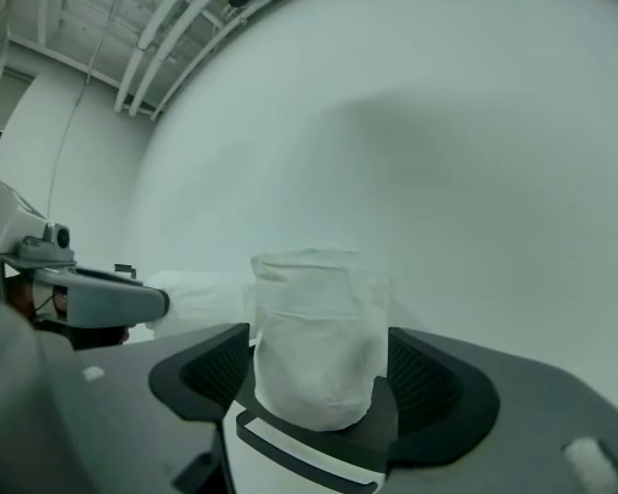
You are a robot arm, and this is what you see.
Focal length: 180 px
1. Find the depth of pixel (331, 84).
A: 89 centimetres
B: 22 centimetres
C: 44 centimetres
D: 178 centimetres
B
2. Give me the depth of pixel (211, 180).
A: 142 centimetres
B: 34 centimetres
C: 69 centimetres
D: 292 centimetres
B
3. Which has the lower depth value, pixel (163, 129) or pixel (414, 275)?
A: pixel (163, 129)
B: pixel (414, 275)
B
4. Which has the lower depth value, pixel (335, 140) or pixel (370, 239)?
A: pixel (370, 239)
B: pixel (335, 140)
A
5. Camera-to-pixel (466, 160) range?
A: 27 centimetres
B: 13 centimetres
B
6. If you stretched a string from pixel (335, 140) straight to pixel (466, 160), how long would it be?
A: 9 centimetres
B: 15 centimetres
B
